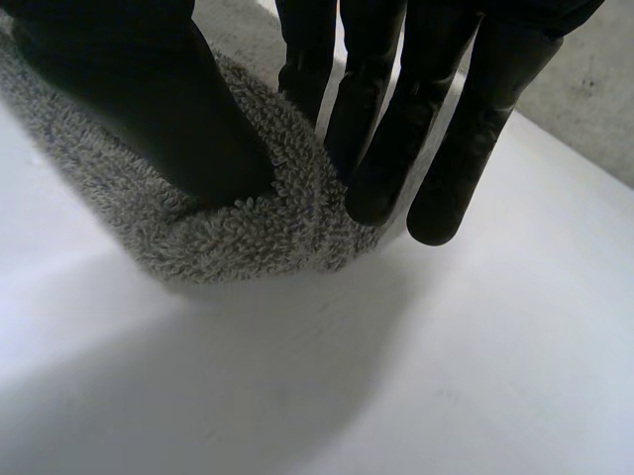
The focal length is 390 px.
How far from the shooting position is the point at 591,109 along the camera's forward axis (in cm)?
52.6

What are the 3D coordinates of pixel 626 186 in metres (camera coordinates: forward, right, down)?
(0.507, 0.411, -0.063)

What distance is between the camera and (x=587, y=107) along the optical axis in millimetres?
528

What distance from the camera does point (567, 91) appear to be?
538 mm

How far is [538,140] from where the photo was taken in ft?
1.67

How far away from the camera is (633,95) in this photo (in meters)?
0.49

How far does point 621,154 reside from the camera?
0.52 metres

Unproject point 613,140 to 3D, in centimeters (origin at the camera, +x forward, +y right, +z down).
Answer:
(52.0, 40.4, -12.7)

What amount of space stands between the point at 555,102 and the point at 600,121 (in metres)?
0.06

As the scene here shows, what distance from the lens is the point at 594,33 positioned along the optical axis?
0.50m

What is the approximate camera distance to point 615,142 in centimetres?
51.9

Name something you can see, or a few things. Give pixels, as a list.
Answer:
- terry towel (249, 233)
